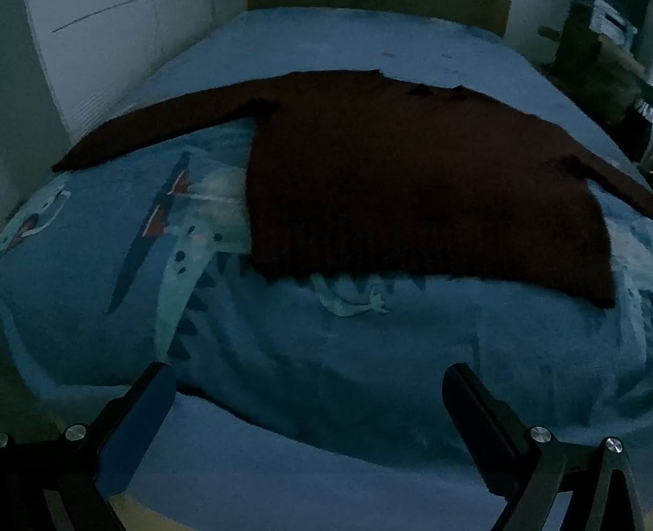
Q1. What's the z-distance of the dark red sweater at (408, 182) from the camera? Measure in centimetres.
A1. It's roughly 32.3 centimetres from the lens.

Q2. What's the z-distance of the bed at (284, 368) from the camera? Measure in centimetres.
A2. It's roughly 22.6 centimetres from the lens.

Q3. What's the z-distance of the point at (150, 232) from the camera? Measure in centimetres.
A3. It's roughly 30.1 centimetres from the lens.

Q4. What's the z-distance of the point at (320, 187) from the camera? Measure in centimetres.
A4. It's roughly 31.8 centimetres from the lens.

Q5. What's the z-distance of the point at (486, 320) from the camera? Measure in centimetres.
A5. It's roughly 24.9 centimetres from the lens.

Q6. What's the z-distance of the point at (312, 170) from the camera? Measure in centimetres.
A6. It's roughly 33.5 centimetres from the lens.

